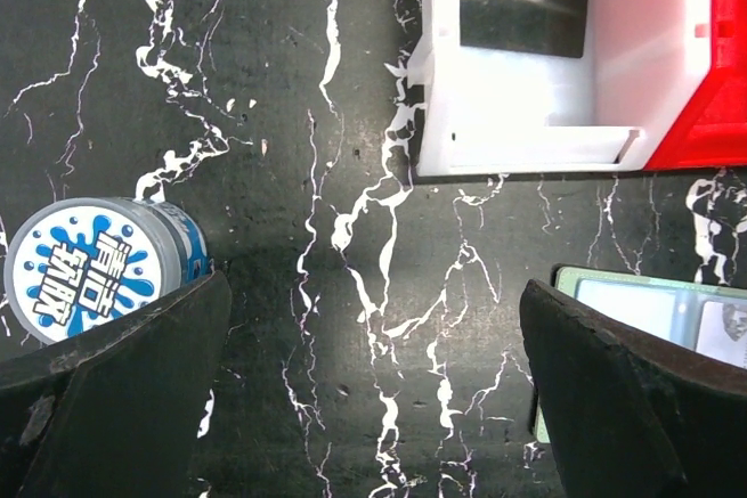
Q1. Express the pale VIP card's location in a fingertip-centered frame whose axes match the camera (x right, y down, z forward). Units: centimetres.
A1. [22.1, 4.1, 14.2]

